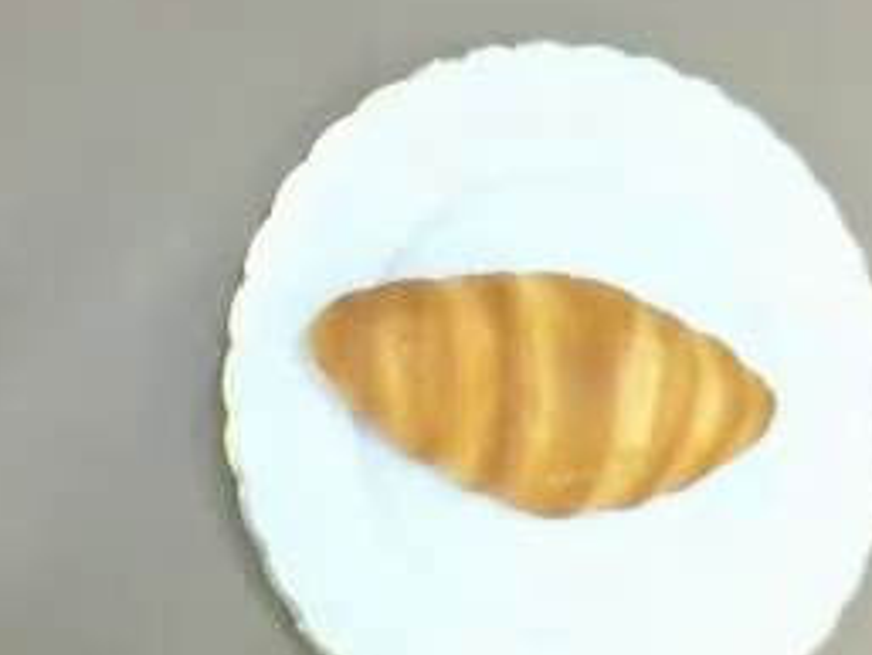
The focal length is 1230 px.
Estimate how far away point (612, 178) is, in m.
0.38
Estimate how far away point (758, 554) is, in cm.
37.8
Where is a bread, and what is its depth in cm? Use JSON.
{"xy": [544, 388], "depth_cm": 33.3}
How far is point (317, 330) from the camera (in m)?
0.34
